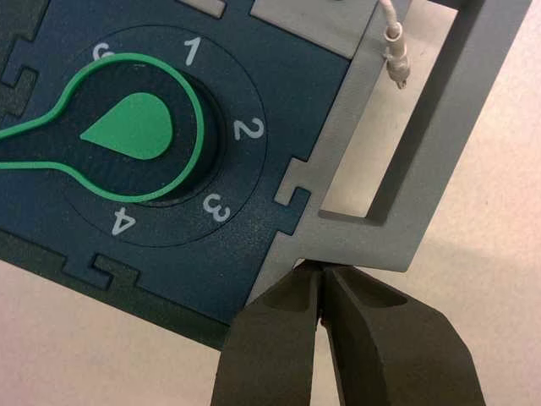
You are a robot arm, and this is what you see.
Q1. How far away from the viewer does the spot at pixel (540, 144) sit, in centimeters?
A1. In this image, the depth of the spot at pixel (540, 144) is roughly 18.0 cm.

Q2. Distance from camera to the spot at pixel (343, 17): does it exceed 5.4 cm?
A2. yes

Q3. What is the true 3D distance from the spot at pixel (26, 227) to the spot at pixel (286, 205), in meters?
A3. The Euclidean distance from the spot at pixel (26, 227) to the spot at pixel (286, 205) measures 0.086 m.

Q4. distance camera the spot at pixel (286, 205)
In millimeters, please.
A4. Measured from the camera, the spot at pixel (286, 205) is 112 mm away.

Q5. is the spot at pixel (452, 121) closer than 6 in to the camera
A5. yes

